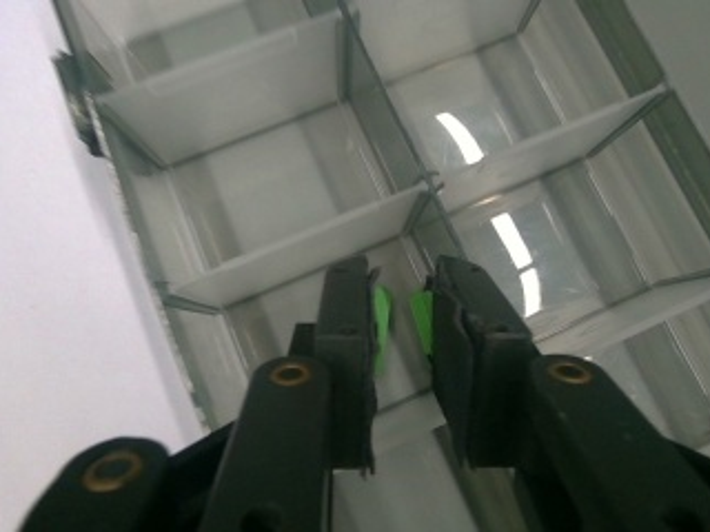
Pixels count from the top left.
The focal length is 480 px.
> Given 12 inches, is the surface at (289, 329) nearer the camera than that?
Yes
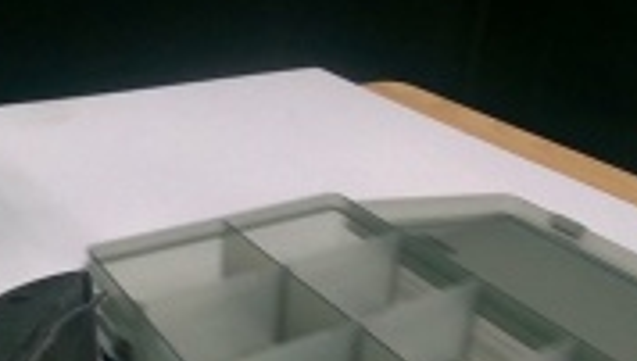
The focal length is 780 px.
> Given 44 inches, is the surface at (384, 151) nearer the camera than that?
Yes
